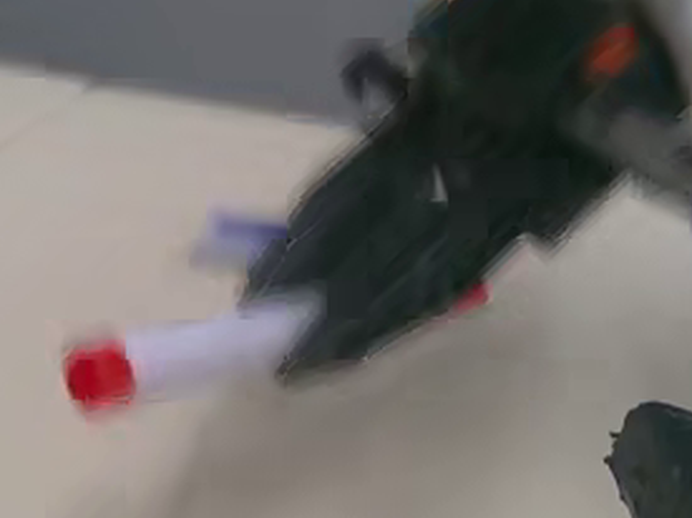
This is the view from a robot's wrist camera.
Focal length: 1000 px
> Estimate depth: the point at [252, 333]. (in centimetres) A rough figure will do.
21cm.
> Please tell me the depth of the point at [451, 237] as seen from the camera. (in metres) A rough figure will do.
0.22m.
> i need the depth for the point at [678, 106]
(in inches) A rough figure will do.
9in.
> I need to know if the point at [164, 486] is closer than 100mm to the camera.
No.
